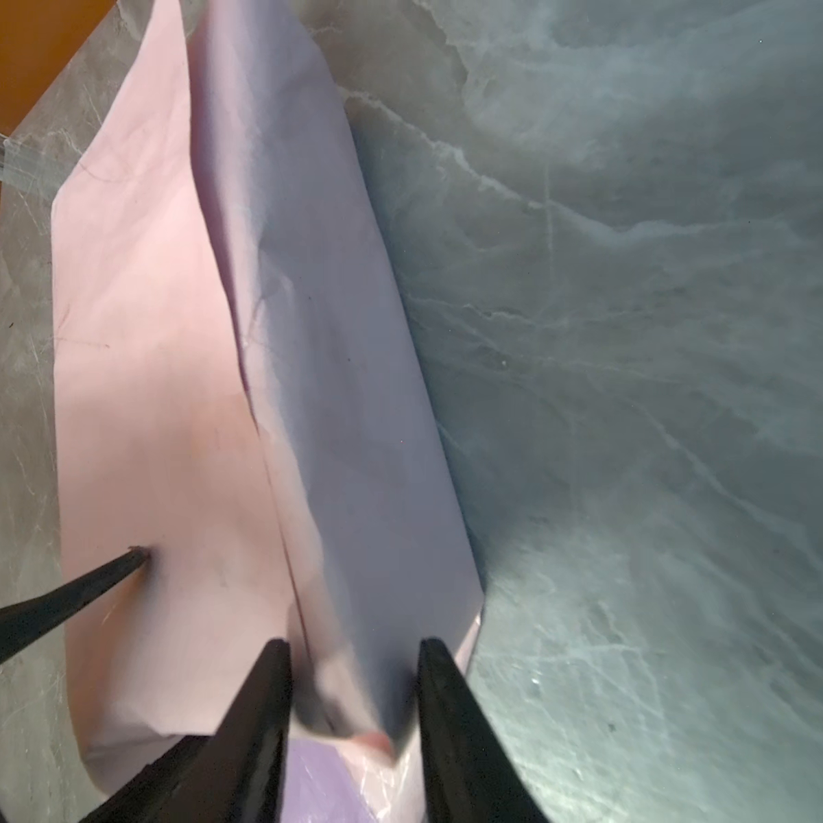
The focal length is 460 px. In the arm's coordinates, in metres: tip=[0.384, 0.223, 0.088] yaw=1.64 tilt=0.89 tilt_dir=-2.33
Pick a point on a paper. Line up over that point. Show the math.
Paper: pixel (336, 399)
Where the gripper would land: (348, 662)
Offset right in the picture ≈ -0.010 m
Offset up in the picture ≈ 0.053 m
Picture right, in the arm's axes = (cos(yaw), sin(yaw)) = (cos(1.64), sin(1.64)) = (-0.069, 0.998)
Picture up, in the arm's axes = (-sin(yaw), cos(yaw)) = (-0.998, -0.069)
Move = offset right * picture right + offset up * picture up = -0.010 * (-0.069, 0.998) + 0.053 * (-0.998, -0.069) = (-0.052, -0.014) m
Target = tip + move = (0.384, 0.223) + (-0.052, -0.014) = (0.332, 0.209) m
Distance to move = sqrt((-0.052)^2 + (-0.014)^2) = 0.054 m
Lined up already (within 0.02 m)? 0.054 >= 0.02, so no
